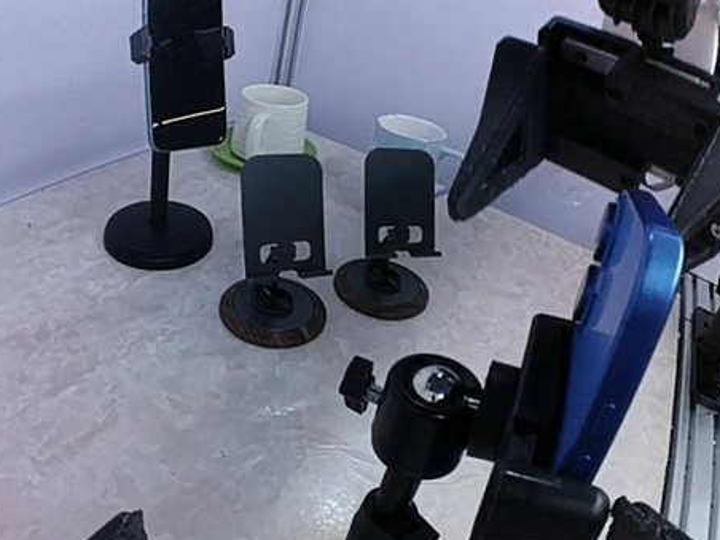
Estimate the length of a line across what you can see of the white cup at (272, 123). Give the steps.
Real size ≈ 8.8 cm
Endpoints: (239, 119), (305, 127)
Size in pixels = √((305 - 239)² + (127 - 119)²) = 66 px
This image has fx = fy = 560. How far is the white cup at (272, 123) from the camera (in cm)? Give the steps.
Distance from the camera = focal length · real size / size in pixels = 560 · 8.8 / 66 = 74.7 cm
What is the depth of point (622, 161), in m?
0.22
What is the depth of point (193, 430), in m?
0.36
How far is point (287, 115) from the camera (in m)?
0.69
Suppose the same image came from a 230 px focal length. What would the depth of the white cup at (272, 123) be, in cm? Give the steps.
Distance from the camera = focal length · real size / size in pixels = 230 · 8.8 / 66 = 30.7 cm
